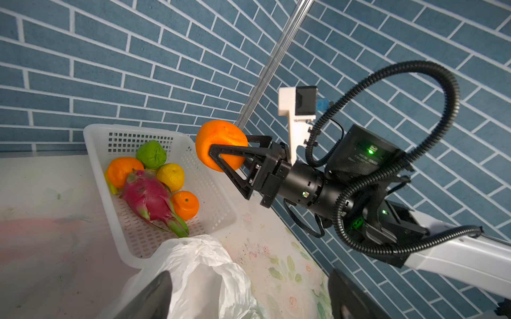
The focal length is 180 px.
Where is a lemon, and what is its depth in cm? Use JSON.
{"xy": [171, 177], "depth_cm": 48.0}
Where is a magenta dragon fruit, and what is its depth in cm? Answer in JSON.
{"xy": [146, 194], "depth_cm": 38.4}
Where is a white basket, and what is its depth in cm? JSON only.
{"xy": [132, 139], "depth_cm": 48.2}
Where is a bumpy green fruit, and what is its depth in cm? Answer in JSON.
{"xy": [151, 154], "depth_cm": 45.9}
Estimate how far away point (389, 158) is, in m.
0.186
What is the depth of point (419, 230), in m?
0.214
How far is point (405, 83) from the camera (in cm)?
50.7
